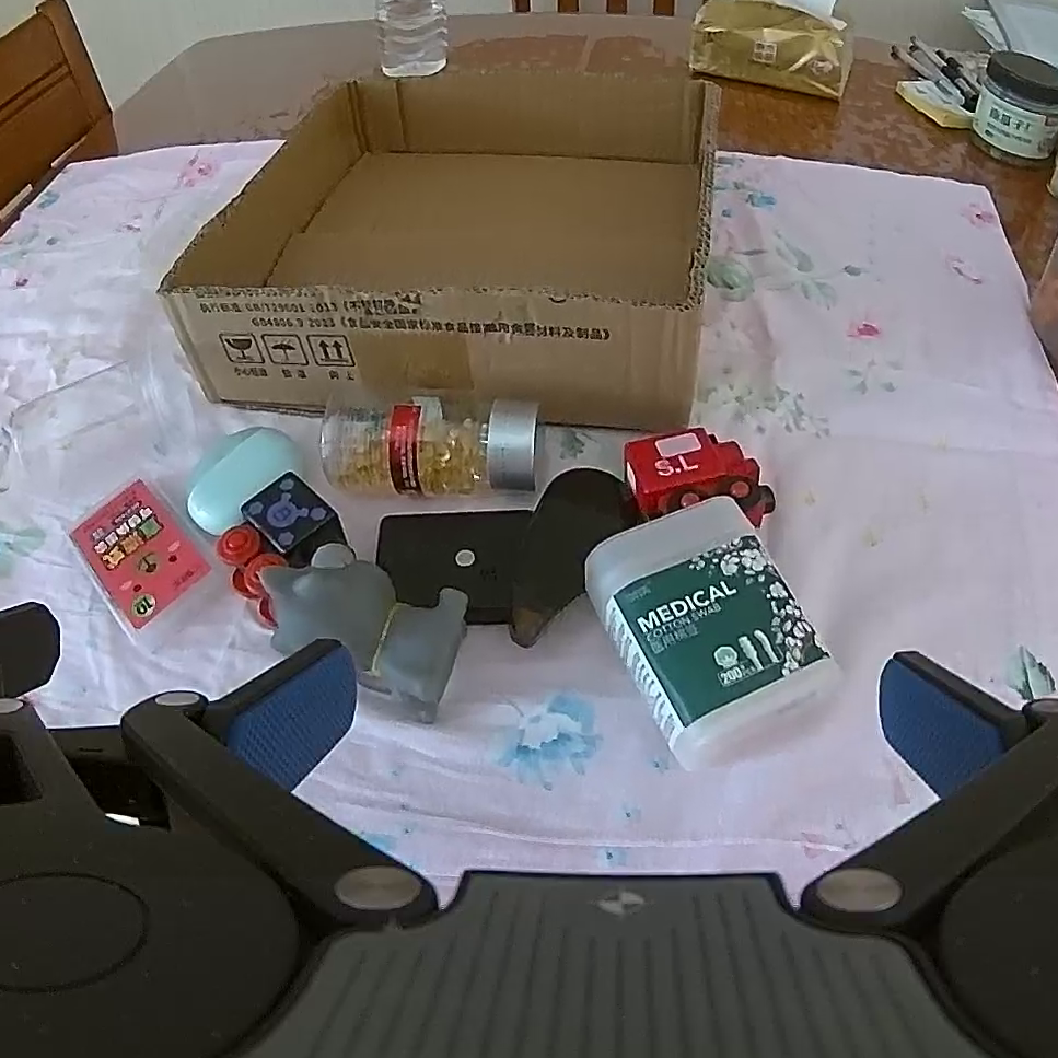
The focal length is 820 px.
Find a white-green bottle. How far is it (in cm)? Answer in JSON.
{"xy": [723, 653], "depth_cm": 26.2}
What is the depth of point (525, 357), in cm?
34.3
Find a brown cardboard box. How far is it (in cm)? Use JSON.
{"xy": [504, 234], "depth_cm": 45.8}
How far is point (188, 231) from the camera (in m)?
0.488
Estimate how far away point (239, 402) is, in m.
0.385
